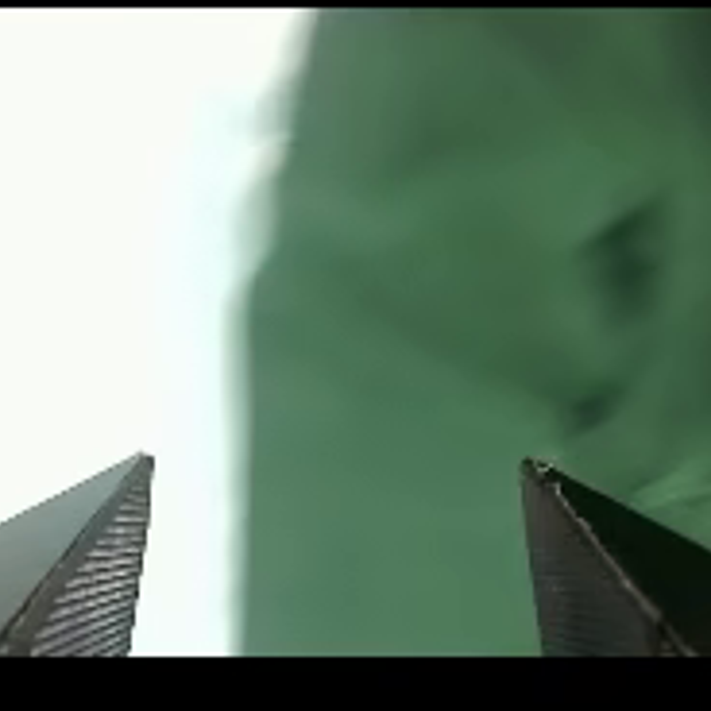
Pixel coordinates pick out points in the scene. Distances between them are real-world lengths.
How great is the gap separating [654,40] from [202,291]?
0.437 ft

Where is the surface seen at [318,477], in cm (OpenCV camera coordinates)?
(-1.1, 3.7, 28.3)

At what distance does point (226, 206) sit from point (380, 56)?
0.05 m

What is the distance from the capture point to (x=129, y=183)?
0.23 metres

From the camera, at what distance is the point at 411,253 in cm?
25.2

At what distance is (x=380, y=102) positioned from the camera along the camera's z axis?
0.23 meters

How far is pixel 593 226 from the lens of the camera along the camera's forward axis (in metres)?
0.26

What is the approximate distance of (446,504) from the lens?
0.978 feet

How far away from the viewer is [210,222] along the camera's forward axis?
236 mm

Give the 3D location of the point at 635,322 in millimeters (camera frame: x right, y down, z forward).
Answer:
(84, -10, 278)

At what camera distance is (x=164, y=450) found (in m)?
0.27

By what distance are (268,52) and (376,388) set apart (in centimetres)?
10.0

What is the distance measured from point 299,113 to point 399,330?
0.07 metres

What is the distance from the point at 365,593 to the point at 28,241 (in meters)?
0.16

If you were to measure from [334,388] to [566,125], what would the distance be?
9.6 cm

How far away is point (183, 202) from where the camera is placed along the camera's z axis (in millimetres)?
233

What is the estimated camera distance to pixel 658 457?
0.31 metres

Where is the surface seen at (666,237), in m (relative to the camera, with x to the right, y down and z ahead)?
(0.089, -0.034, 0.266)
